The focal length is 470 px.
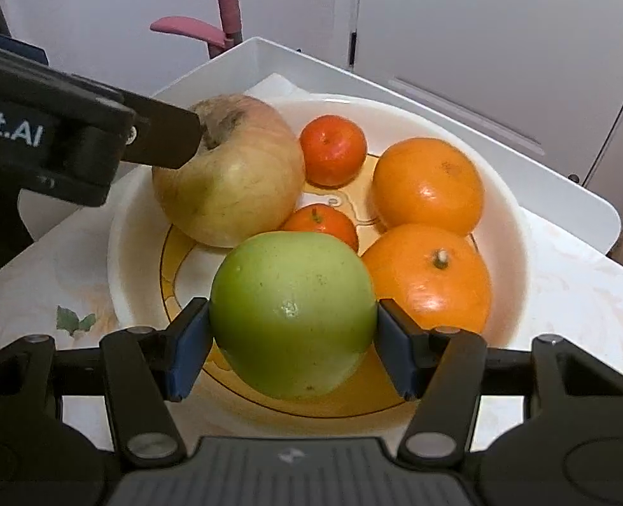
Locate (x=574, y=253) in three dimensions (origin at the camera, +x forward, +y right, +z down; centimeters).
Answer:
(24.7, 15.4, 0.4)

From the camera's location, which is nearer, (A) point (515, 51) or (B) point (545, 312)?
(B) point (545, 312)

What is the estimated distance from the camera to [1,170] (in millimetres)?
67

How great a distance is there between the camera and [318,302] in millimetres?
120

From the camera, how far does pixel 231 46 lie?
0.457 m

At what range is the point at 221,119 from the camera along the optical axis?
201 mm

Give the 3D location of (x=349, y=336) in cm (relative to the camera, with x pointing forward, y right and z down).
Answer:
(12.3, 1.0, 2.2)

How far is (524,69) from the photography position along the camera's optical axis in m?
1.016

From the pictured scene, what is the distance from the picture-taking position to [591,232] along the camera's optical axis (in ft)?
0.792

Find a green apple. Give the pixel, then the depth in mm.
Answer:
(293,312), 118 mm

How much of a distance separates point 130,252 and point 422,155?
14.3 centimetres

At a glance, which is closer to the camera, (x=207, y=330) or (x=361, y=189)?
(x=207, y=330)

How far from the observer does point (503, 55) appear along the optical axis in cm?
102.6

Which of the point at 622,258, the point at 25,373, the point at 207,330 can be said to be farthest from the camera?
the point at 622,258

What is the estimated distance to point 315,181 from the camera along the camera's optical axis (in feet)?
0.843

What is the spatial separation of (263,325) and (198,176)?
9.4cm

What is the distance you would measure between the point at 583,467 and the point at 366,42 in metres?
1.354

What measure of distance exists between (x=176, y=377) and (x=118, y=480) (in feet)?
0.145
